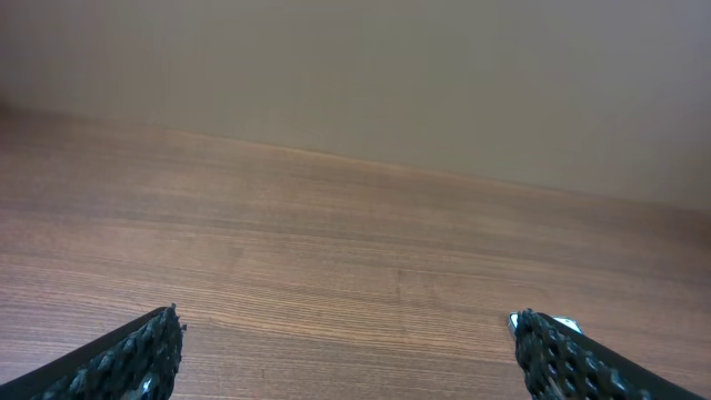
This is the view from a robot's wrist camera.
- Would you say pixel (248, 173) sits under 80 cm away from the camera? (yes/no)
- yes
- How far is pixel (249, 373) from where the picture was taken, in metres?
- approximately 0.255 m
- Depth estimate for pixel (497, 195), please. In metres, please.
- approximately 0.591 m
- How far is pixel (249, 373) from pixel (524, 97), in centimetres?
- approximately 55.0 cm
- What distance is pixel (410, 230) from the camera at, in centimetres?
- approximately 45.6 cm
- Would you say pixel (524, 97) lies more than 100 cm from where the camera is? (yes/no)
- no
